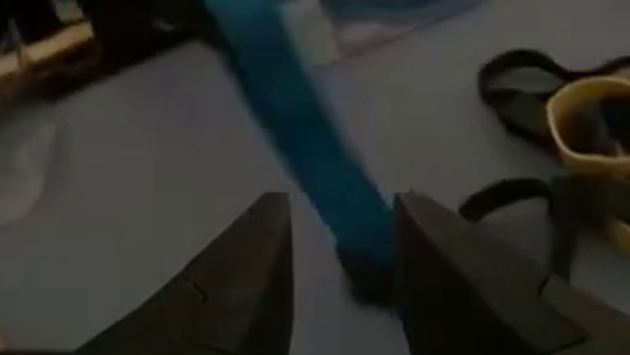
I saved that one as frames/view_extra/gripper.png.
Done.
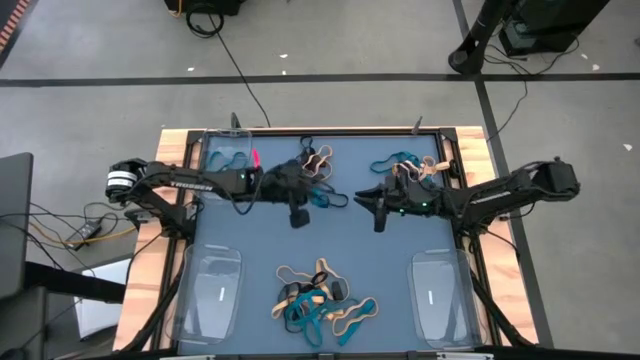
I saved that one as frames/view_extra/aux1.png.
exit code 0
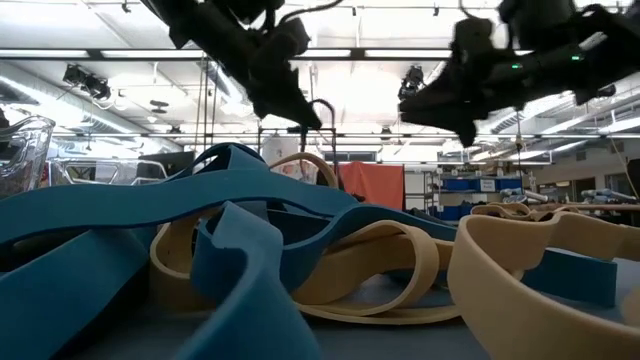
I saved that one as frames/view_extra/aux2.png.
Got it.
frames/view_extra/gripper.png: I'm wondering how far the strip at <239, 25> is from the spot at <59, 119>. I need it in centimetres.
Roughly 42.2 centimetres.

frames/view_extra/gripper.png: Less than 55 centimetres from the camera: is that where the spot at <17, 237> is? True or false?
True.

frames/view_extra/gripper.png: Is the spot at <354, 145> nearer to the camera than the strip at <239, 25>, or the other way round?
The strip at <239, 25>.

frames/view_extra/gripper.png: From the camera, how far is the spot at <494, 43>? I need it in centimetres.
Roughly 45.3 centimetres.

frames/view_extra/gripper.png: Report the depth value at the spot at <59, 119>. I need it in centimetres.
Roughly 55.9 centimetres.

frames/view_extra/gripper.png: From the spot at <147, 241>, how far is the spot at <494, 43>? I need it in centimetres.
Roughly 26.8 centimetres.

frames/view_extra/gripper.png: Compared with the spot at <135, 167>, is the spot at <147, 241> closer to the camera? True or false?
True.

